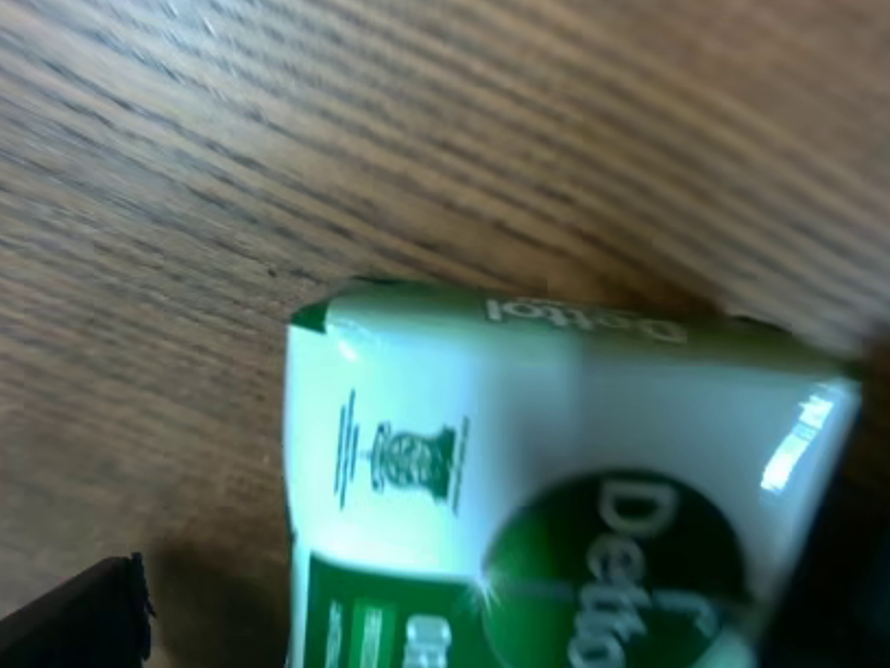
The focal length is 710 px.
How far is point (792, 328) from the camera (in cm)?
9.7
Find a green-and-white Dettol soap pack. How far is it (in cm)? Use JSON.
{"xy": [557, 459], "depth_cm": 7.0}
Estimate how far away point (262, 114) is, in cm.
8.9
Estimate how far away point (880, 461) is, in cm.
10.2
